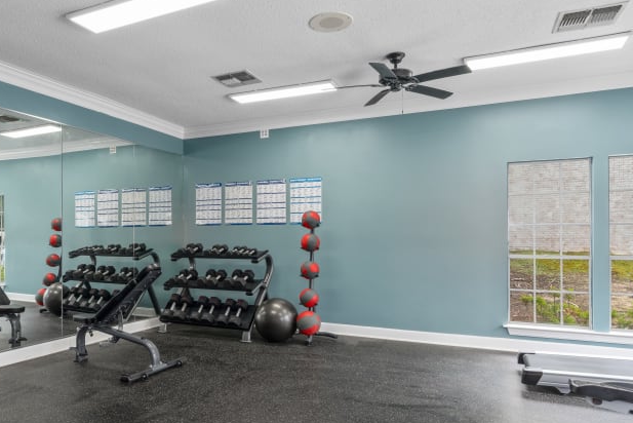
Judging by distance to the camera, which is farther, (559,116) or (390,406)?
(559,116)

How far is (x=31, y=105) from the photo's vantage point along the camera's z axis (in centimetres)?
407

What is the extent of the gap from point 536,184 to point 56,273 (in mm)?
5290

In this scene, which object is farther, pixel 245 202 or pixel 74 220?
pixel 245 202

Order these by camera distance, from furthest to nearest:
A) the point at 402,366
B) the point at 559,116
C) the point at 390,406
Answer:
the point at 559,116 → the point at 402,366 → the point at 390,406

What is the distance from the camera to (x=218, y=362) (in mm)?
4080

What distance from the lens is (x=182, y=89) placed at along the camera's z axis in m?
4.72

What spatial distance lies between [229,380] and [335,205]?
2.68 meters

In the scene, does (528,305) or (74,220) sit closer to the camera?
(74,220)

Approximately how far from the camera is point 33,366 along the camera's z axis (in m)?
3.71

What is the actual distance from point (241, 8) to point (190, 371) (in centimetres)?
292

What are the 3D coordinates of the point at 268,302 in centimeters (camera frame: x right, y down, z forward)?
(-57, 105, 510)

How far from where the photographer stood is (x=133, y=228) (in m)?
5.33

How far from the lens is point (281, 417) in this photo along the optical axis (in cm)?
286

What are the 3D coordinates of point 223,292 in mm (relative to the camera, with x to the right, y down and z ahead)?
(-1273, 1090, 5874)

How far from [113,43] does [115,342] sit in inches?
115

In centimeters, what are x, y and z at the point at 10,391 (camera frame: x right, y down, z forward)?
(-231, 136, 302)

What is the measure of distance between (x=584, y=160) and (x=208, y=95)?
3946mm

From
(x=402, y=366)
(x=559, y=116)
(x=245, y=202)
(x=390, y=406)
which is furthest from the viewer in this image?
(x=245, y=202)

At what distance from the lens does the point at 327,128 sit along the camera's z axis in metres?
5.75

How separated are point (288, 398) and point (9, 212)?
3.15 meters

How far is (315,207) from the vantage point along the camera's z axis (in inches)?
224

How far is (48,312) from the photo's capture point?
169 inches
